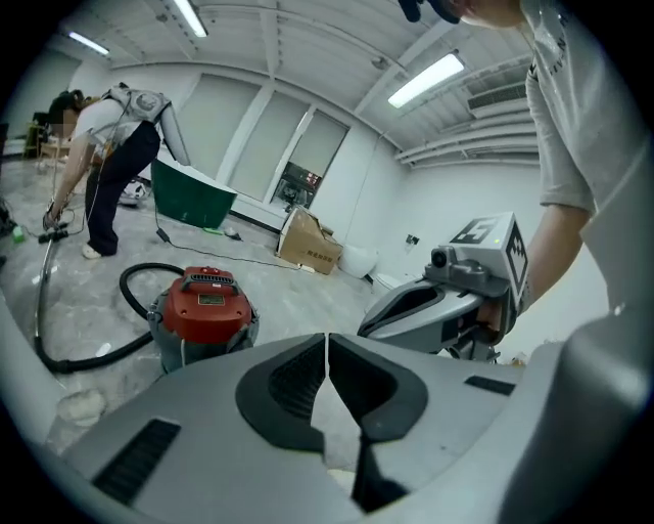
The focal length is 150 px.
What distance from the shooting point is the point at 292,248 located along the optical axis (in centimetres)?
187.8

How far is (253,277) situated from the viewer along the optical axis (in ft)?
4.085

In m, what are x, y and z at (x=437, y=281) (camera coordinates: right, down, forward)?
(0.120, 0.025, 0.146)

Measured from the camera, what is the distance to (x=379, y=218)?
3.177 metres

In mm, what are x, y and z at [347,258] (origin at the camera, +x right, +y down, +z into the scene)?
(370, -18, 2702)

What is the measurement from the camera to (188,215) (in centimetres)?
137.6

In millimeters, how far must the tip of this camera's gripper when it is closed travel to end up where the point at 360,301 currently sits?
1889

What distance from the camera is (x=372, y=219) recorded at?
10.375ft

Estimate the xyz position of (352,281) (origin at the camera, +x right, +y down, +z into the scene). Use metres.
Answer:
(0.402, 0.361, 2.437)

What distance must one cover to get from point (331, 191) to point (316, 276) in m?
1.812

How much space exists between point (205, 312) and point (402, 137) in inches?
147.04

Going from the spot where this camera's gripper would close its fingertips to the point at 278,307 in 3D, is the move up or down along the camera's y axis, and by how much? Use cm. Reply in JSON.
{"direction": "down", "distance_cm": 29.7}

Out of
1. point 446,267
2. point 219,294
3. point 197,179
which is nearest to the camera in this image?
point 446,267

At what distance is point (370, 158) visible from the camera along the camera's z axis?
275.3cm

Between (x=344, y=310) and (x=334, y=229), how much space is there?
1971 mm

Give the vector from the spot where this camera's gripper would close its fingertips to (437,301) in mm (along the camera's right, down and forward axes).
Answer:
(86, -18, 2)

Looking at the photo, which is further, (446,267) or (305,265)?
(305,265)

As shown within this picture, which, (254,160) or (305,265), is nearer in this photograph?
(305,265)

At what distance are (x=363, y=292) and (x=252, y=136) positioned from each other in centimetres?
339.7

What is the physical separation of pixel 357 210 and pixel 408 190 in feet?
3.748

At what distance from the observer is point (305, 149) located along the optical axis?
258.6cm

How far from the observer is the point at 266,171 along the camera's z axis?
2.575 m

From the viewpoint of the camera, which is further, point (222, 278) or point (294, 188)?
point (294, 188)

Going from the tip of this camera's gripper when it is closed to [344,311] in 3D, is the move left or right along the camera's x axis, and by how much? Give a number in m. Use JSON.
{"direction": "right", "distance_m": 0.169}

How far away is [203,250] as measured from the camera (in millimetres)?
1186

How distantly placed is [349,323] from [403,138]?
11.224 feet

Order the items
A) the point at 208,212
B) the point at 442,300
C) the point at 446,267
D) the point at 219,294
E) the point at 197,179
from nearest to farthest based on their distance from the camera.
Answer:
the point at 442,300
the point at 446,267
the point at 219,294
the point at 197,179
the point at 208,212
